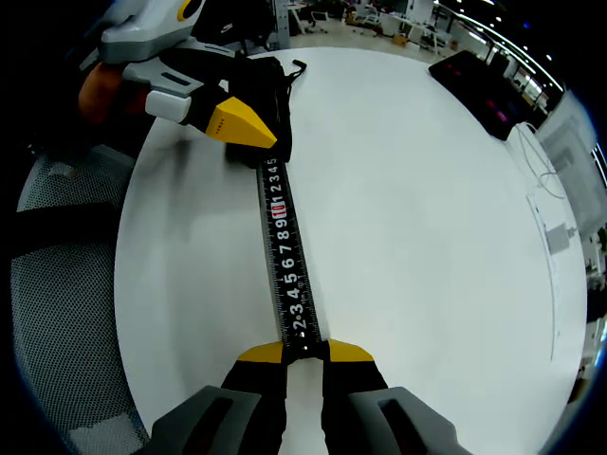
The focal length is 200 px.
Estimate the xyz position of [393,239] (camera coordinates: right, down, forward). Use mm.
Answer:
(68, -2, 144)

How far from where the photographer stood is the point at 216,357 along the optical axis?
0.399ft

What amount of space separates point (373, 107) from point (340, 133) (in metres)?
0.072

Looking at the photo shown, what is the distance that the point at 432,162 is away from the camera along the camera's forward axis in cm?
16.8

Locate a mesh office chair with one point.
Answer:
[66, 313]

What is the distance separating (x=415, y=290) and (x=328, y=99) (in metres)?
0.227

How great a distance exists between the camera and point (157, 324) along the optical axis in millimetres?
128

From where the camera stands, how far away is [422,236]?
144 mm

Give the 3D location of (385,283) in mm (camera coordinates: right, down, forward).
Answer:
(58, 30, 135)

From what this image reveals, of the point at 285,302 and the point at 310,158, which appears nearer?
the point at 285,302

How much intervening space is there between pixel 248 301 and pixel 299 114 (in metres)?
0.194

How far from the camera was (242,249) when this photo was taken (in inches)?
5.80

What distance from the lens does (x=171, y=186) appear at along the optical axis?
0.173 metres

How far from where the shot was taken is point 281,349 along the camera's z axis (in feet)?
0.299

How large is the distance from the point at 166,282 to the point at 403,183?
226 mm

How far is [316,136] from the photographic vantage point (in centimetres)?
17.8

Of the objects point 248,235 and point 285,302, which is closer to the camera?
point 285,302
